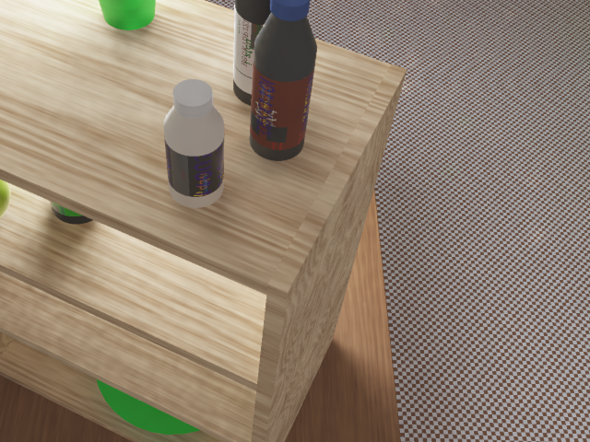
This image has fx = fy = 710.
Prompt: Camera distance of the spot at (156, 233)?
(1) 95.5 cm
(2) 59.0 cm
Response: (2) 59.0 cm

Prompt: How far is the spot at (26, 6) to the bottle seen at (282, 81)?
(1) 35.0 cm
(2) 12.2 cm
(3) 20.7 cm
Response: (1) 35.0 cm

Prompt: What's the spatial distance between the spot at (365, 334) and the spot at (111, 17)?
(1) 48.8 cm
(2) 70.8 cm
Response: (2) 70.8 cm

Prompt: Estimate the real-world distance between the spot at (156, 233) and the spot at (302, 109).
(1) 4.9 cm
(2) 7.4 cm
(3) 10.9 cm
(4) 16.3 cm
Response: (4) 16.3 cm

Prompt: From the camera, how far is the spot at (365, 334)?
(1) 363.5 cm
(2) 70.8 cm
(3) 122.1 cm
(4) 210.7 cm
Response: (3) 122.1 cm

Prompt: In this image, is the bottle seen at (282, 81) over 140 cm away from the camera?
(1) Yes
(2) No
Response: (2) No

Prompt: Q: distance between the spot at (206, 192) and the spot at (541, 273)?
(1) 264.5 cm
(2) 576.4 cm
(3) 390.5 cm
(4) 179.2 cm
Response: (4) 179.2 cm

